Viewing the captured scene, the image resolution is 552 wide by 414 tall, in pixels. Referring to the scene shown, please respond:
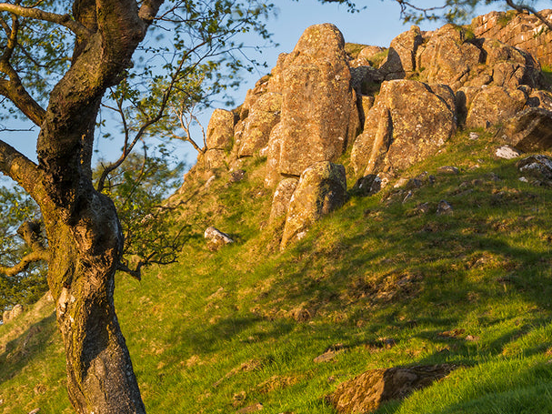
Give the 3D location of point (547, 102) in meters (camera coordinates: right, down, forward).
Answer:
(13.40, -5.27, 34.70)

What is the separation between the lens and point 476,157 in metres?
31.9

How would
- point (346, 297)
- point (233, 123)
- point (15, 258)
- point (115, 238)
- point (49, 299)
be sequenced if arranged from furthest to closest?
1. point (233, 123)
2. point (49, 299)
3. point (346, 297)
4. point (15, 258)
5. point (115, 238)

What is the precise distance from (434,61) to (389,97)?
6023 millimetres

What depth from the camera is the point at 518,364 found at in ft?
44.4

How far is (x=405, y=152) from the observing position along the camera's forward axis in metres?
34.2

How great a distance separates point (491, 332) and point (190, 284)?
16.4 meters

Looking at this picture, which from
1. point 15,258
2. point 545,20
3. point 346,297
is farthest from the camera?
point 346,297

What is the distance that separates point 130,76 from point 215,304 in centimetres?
1374

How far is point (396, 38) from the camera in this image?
44531 millimetres

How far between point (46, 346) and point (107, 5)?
24.0 m

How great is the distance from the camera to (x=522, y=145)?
32.2m

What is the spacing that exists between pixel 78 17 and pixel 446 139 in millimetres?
24646

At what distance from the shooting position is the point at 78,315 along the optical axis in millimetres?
12357

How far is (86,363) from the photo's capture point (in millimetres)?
12226

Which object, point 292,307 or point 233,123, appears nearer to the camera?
point 292,307

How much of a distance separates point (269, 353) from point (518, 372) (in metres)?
9.89

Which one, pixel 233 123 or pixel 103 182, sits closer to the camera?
pixel 103 182

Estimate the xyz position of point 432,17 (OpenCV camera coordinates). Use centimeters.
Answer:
(276, -337, 1213)

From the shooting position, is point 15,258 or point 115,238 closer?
point 115,238

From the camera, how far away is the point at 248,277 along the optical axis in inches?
1161

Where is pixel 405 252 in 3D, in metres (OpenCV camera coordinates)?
(4.65, 1.58, 25.64)

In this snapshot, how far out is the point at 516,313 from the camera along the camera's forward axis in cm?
2048
